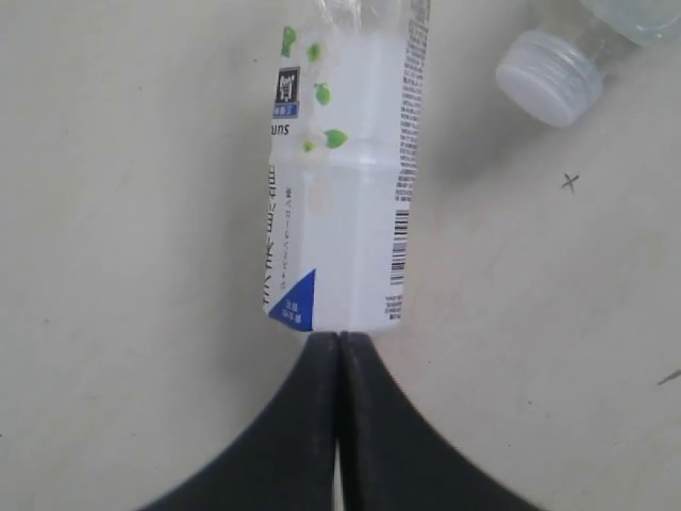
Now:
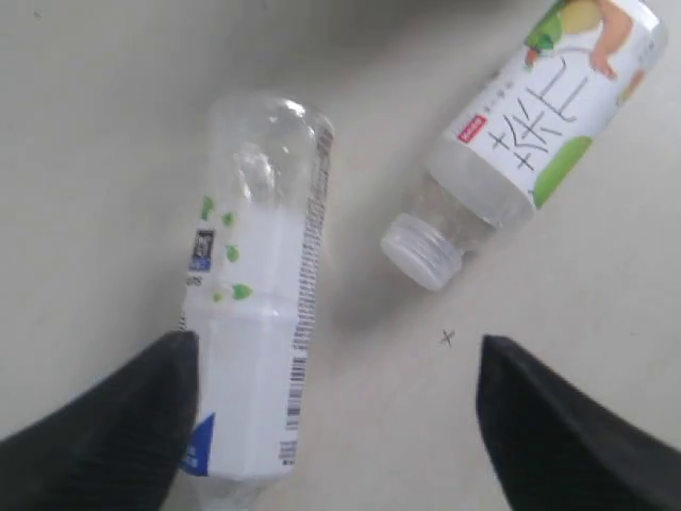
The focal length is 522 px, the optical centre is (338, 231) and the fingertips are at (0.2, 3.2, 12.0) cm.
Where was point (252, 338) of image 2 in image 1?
[350, 189]
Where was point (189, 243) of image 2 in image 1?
[271, 88]
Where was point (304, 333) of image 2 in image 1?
[407, 183]
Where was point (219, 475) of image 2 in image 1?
[324, 330]
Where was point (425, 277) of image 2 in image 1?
[554, 109]
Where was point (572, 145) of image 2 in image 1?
out of view
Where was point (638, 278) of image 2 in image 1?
out of view
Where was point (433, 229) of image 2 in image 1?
[569, 47]
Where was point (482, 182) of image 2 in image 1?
out of view
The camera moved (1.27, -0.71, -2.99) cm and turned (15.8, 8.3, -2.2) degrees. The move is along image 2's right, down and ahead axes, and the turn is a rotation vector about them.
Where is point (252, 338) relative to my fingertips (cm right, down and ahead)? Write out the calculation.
Match in image 1: (350, 189)
Lens distortion: small
Corrected for the turn = (350, 189) rotated by (-15.8, -8.3, 2.2) degrees = (272, 334)
Disparity in x = 272 − 252 = 20 px
Pixels from centre = 272 − 338 = -66 px
Depth = (focal length × move right − pixels from centre × move ahead) / disparity = (522 × 1.27 − (-66) × (-2.99)) / 20 = (662.94 − 197.34) / 20 = 465.6 / 20 = 23.3 cm
Right of the camera = (x − centre x) × depth / focal length = (252 − 338) × 23.3 / 522 = -3.8 cm
Down from the camera = (y − centre y) × depth / focal length = (338 − 231) × 23.3 / 522 = 4.8 cm
Offset = (right, down, depth) − fingertips = (-3.8, 4.8, 23.3) − (0.2, 3.2, 12.0) = (-4.0, 1.6, 11.3) cm
Between the fingers? no
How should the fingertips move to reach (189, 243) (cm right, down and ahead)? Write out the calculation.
Match in image 1: (271, 88)
Lens distortion: small
Corrected for the turn = (271, 88) rotated by (-15.8, -8.3, 2.2) degrees = (198, 230)
Disparity in y = 230 − 243 = -13 px
Pixels from centre = 230 − 231 = -1 px
Depth = (focal length × move down − pixels from centre × move ahead) / disparity = (522 × (-0.71) − (-1) × (-2.99)) / (-13) = (-370.62 − 2.99) / (-13) = -373.61 / (-13) = 28.7 cm
Right of the camera = (x − centre x) × depth / focal length = (189 − 338) × 28.7 / 522 = -8.2 cm
Down from the camera = (y − centre y) × depth / focal length = (243 − 231) × 28.7 / 522 = 0.7 cm
Offset = (right, down, depth) − fingertips = (-8.2, 0.7, 28.7) − (0.2, 3.2, 12.0) = (-8.4, -2.5, 16.7) cm
Between the fingers? no
